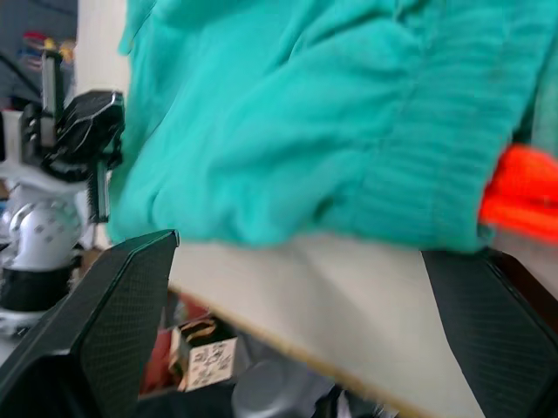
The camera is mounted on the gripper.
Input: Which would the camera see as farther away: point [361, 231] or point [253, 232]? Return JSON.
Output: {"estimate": "point [253, 232]"}
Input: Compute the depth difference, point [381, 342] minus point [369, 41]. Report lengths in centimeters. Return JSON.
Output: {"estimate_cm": 3.7}
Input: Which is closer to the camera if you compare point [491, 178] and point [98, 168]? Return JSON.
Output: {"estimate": "point [491, 178]"}
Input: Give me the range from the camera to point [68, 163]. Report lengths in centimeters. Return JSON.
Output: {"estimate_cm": 23.4}
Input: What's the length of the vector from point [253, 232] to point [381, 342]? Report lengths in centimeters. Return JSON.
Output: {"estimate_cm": 5.7}
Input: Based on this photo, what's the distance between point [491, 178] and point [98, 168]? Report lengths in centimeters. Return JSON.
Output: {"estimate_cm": 24.6}
